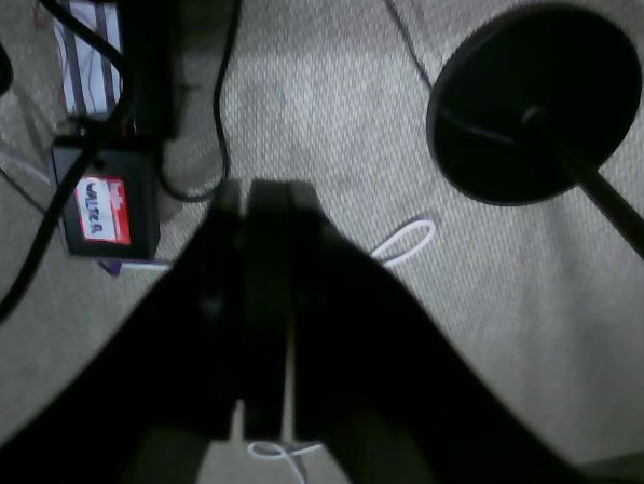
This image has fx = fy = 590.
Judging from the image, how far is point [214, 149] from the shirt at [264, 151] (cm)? This photo doesn't show any shirt.
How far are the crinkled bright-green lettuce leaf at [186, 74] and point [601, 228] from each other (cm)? There isn't a crinkled bright-green lettuce leaf in this view.
Give the 3D distance separating point [519, 238] and point [26, 257]. Use cm. I'd say 61.3 cm.
What is the distance between the camera and the carpet at [499, 321] (cm)? The camera is 83.5 cm from the carpet at [499, 321].
